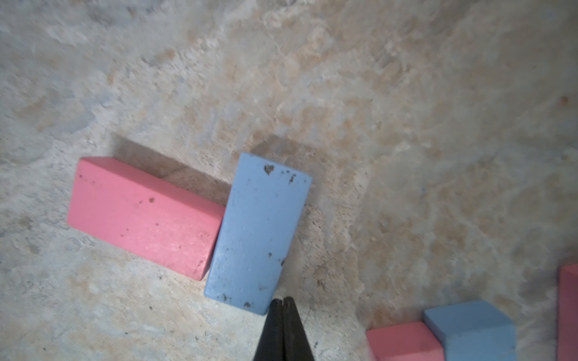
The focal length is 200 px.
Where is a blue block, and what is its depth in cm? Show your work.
Position in the image: (269, 189)
Edge pixels: (231, 305), (277, 163)
Size in pixels = √((277 - 231)² + (305 - 163)²) = 149 px
Actual size ≈ 5.9 cm
Distance from the camera = focal length × actual size / size in pixels = 200 × 5.9 / 149 = 7.9 cm
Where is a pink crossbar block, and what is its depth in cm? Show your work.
Position in the image: (129, 208)
Edge pixels: (73, 184), (214, 245)
Size in pixels = √((214 - 73)² + (245 - 184)²) = 154 px
Actual size ≈ 6.1 cm
Distance from the camera = focal length × actual size / size in pixels = 200 × 6.1 / 154 = 7.9 cm
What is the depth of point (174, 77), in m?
0.09
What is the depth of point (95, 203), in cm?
8.3
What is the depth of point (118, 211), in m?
0.08
